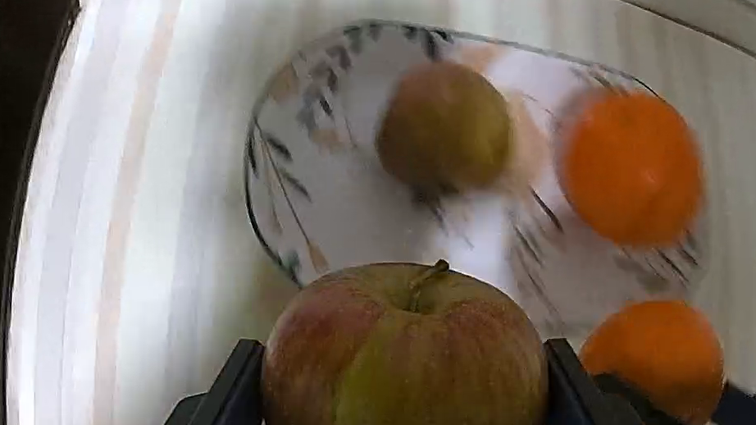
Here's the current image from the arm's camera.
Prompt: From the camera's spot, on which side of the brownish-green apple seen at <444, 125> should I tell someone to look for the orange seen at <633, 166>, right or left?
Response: right

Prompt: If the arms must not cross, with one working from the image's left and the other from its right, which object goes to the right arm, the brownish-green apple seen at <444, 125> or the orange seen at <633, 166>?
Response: the orange

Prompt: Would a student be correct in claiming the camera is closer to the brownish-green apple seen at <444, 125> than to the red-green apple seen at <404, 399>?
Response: no

